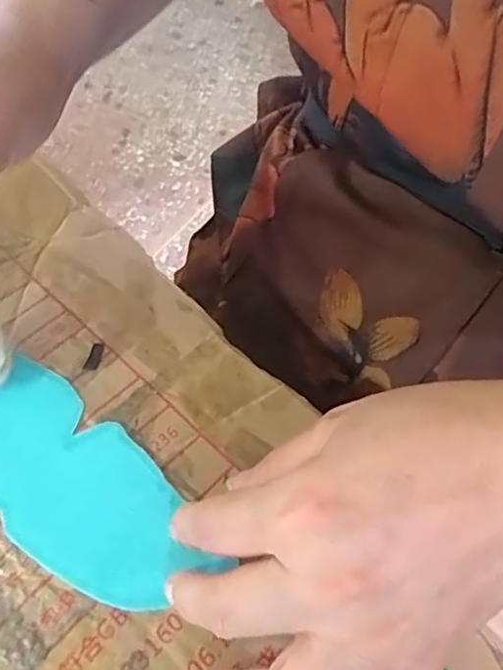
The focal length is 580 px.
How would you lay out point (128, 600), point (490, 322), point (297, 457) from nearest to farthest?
point (297, 457)
point (128, 600)
point (490, 322)

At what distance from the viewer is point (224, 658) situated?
225 mm

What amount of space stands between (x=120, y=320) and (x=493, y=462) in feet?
0.674

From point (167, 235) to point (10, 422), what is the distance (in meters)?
1.019

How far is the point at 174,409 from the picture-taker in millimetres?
282

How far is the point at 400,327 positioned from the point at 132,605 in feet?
0.621

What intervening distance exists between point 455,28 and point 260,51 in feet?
4.669

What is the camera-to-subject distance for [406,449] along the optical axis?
0.172 meters

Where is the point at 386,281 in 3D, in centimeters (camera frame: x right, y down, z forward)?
(7.4, -2.9, 31.5)

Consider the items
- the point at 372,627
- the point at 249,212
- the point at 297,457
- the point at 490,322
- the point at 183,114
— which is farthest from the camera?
the point at 183,114

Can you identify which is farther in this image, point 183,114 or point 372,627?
point 183,114

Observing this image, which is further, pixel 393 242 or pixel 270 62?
pixel 270 62

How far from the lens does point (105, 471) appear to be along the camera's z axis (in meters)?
0.263

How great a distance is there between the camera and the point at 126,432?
27.1 centimetres

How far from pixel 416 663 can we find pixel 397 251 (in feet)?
0.659

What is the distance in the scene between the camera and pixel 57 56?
0.252 metres

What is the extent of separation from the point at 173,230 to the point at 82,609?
42.83 inches

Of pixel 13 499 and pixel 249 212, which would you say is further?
pixel 249 212

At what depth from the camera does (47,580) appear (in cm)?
24.2

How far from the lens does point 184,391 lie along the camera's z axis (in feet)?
0.945

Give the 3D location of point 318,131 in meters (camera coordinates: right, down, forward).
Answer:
(0.042, -0.126, 0.360)

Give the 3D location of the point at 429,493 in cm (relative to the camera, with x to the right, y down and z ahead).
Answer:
(5.2, 4.6, 16.6)

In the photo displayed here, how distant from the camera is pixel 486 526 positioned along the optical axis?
16.4 cm
